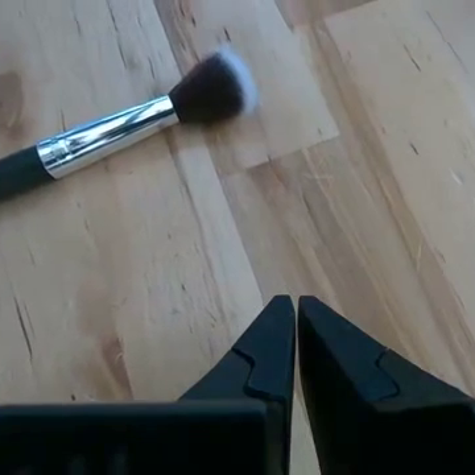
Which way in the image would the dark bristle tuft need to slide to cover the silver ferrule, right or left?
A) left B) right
A
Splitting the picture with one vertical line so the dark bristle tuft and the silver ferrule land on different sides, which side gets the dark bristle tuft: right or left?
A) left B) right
B
